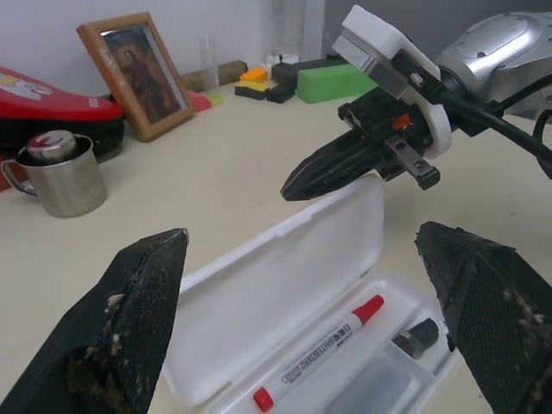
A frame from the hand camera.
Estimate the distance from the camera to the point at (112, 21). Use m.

0.564 metres.

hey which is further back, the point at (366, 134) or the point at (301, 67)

The point at (301, 67).

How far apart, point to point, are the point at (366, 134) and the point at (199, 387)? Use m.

0.213 metres.

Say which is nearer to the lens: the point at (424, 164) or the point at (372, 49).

The point at (372, 49).

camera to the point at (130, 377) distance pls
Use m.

0.063 metres.

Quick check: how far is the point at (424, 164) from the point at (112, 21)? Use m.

0.578 metres.

